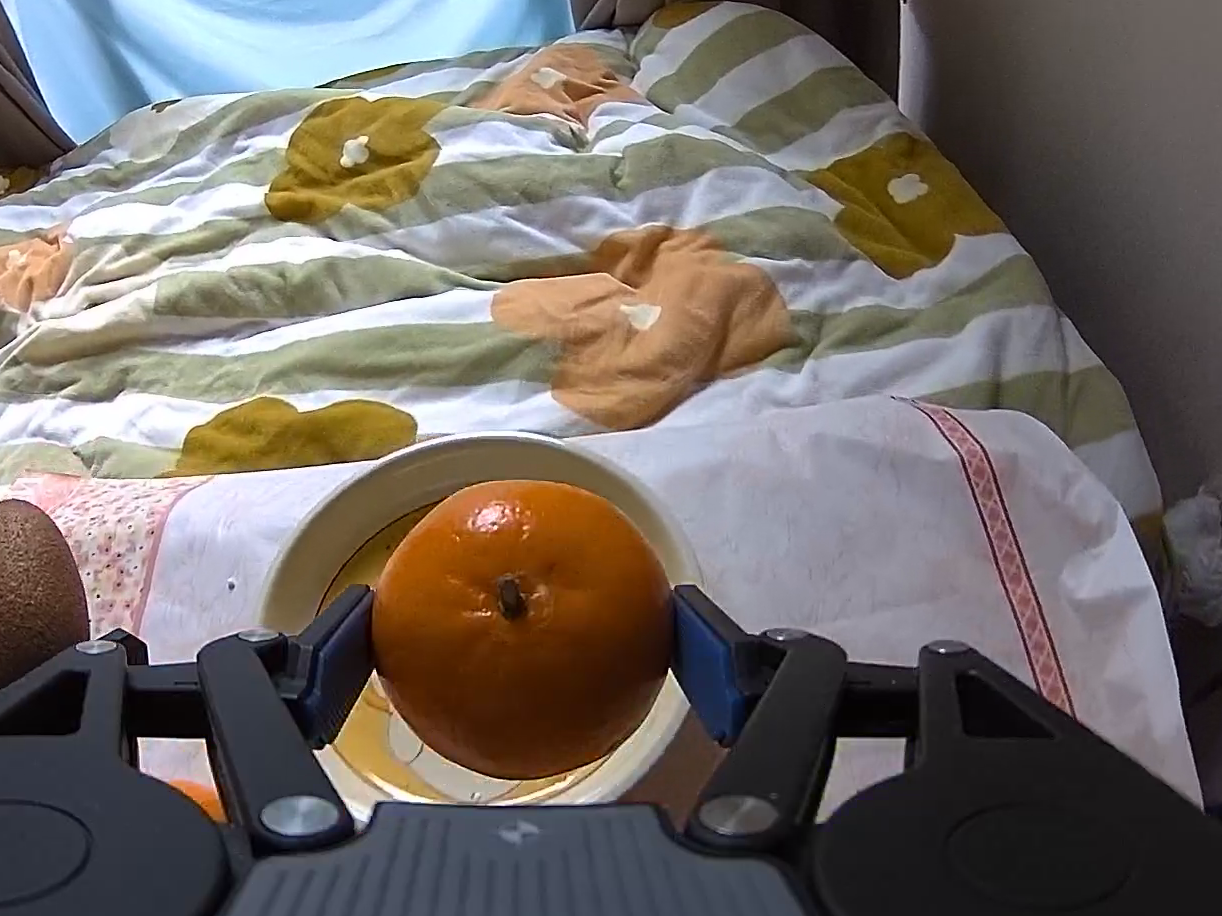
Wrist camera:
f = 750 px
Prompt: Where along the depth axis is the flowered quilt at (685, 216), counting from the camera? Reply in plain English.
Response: Depth: 77.5 cm.

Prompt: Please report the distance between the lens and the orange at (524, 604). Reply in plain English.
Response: 11.7 cm or so.

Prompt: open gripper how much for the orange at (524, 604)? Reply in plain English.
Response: Probably around 5.1 cm.

